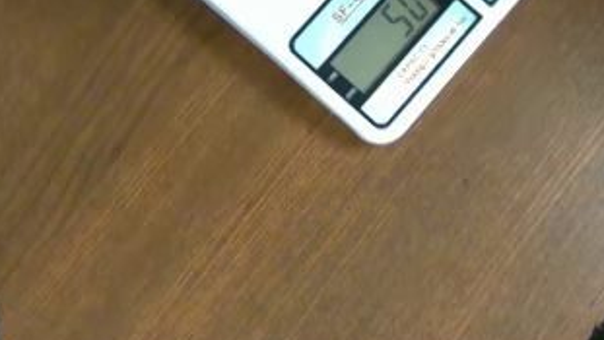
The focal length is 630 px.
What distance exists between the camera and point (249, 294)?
0.926ft

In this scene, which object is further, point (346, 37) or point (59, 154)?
point (59, 154)

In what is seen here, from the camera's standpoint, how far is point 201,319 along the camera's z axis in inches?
11.10

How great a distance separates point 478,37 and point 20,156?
21.5 centimetres

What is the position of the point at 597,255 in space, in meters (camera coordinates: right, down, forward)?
(0.130, 0.037, 0.280)

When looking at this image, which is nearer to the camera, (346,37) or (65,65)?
(346,37)

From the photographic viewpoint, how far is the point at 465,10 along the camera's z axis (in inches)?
10.77

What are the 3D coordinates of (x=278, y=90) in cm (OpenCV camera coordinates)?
(-1.1, -3.7, 29.0)

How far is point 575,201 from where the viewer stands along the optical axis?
282 millimetres

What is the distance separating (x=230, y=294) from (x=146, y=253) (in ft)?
0.14

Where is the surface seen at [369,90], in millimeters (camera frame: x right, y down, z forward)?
(29, -35, 270)

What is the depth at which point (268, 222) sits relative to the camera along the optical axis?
0.28 meters

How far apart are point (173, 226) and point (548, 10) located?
0.653ft

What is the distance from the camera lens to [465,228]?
0.28 m

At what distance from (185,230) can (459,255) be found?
0.400 feet

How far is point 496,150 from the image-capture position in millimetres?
285

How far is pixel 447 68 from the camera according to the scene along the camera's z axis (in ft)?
0.89

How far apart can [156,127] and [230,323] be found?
0.09m

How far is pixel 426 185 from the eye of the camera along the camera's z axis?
28.4cm

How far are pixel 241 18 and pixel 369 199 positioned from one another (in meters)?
0.10
